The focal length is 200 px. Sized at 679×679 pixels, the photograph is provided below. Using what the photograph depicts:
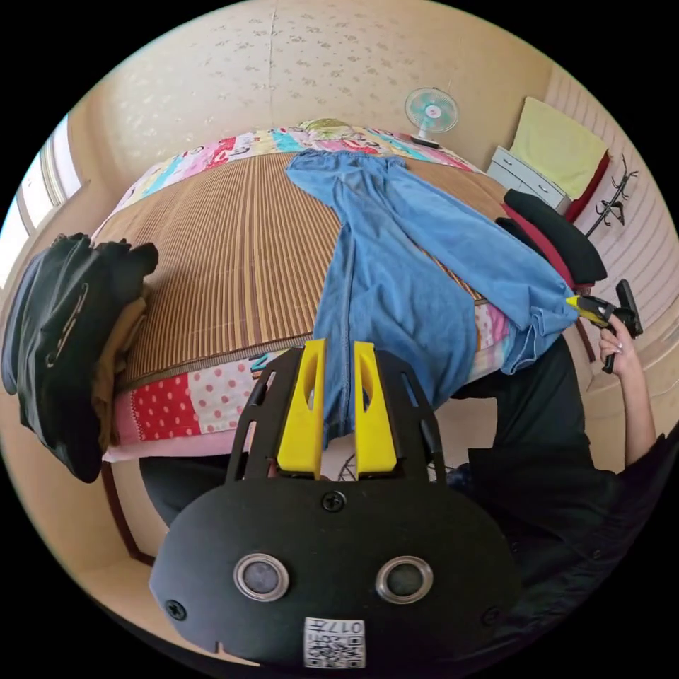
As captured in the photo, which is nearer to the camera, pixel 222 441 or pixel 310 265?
pixel 222 441

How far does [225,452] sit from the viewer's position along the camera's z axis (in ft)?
0.719

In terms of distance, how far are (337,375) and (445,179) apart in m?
0.979

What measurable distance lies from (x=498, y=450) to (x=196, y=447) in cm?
55.2

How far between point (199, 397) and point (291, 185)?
0.568m

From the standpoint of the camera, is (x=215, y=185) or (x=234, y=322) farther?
(x=215, y=185)

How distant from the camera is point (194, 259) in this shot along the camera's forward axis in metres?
0.303

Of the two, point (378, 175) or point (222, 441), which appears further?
point (378, 175)

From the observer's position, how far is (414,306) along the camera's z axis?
282mm

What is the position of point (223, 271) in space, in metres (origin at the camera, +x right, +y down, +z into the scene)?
(-0.203, -0.129, 0.294)

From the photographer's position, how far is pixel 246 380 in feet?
0.768

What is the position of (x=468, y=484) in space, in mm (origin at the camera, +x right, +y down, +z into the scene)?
(254, 278, 293)

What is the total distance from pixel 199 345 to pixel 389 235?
37.2cm

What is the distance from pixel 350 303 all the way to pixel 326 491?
0.816 ft

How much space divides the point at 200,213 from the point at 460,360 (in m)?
0.679

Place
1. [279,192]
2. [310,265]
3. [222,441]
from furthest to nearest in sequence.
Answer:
1. [279,192]
2. [310,265]
3. [222,441]

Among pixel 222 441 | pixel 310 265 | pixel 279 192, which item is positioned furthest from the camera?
pixel 279 192

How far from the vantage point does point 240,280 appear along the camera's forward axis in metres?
0.287

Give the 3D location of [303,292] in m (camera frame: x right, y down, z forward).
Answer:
(-0.056, -0.079, 0.283)

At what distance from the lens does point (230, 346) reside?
0.787 ft

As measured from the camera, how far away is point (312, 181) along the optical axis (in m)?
0.448

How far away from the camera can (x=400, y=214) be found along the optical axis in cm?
38.6

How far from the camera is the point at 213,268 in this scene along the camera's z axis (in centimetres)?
29.5
